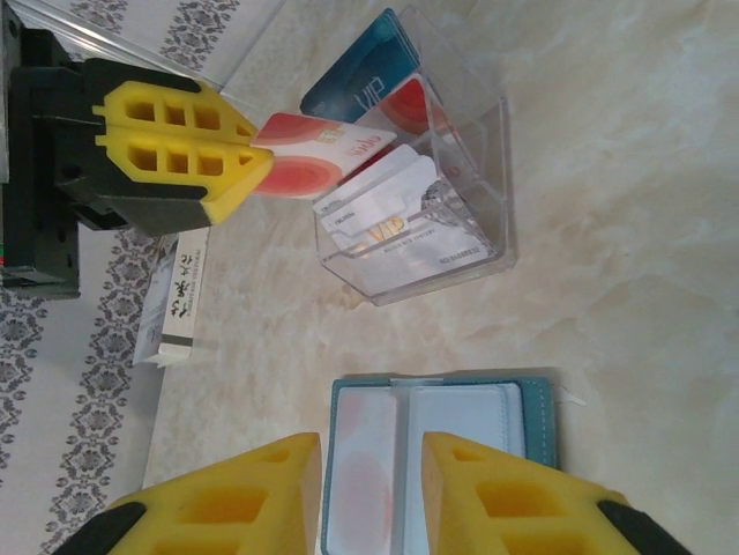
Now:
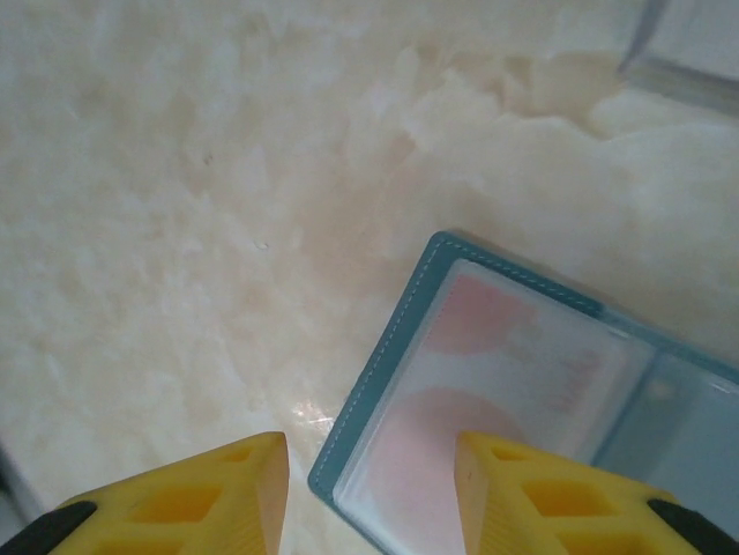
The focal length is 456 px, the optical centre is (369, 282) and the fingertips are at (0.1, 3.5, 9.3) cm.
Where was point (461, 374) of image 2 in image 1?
[352, 443]
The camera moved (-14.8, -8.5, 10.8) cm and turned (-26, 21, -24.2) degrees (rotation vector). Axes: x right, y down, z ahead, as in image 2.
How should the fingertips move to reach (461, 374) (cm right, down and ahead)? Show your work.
Match in image 1: (352, 443)
Lens distortion: small
Corrected for the turn = (352, 443) rotated by (26, -21, 24.2) degrees = (156, 179)
Disparity in x = 156 - 461 = -305 px
Pixels from centre = 156 - 369 = -213 px
Depth = (focal length * move right - pixels from centre * move ahead) / disparity = (456 * (-14.8) - (-213) * 10.8) / (-305) = (-6748.8 - (-2300.4)) / (-305) = -4448.4 / (-305) = 14.6 cm
Right of the camera = (x - centre x) * depth / focal length = (461 - 369) * 14.6 / 456 = 2.9 cm
Down from the camera = (y - centre y) * depth / focal length = (374 - 282) * 14.6 / 456 = 2.9 cm
Offset = (right, down, depth) - fingertips = (2.9, 2.9, 14.6) - (0.1, 3.5, 9.3) = (2.8, -0.6, 5.3) cm
Between the fingers? no
